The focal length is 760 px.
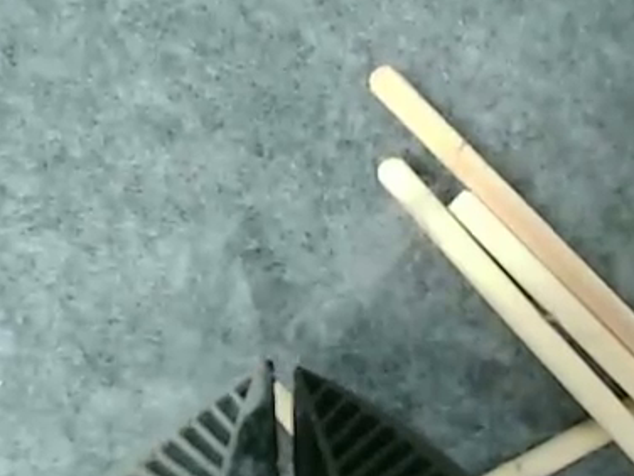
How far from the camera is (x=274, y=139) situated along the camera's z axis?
0.14 m

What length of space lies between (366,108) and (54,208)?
6.0 cm

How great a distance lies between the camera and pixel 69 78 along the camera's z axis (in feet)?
0.48

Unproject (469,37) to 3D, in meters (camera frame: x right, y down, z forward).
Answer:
(0.029, -0.037, 0.144)

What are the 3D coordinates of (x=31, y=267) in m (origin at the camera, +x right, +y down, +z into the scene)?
(-0.053, 0.006, 0.144)

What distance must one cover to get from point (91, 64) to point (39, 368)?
2.23 inches

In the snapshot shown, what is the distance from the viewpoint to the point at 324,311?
0.14m

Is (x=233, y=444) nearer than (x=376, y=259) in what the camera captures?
Yes

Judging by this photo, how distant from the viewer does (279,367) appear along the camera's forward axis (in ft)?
0.47

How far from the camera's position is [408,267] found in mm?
142

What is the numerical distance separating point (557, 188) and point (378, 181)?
0.03 metres

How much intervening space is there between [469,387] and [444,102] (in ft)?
0.18

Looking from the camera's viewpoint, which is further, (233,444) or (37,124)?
(37,124)

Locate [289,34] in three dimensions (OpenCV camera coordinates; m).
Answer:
(-0.005, -0.037, 0.145)

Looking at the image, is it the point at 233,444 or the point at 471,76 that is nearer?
the point at 233,444

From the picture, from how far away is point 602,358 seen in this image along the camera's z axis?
0.13m

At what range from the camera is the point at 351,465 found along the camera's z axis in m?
0.10

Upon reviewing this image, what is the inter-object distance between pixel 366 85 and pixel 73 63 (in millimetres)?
54

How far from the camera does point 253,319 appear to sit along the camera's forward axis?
0.14 meters

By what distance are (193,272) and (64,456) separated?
42 mm

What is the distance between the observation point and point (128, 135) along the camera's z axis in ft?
0.47
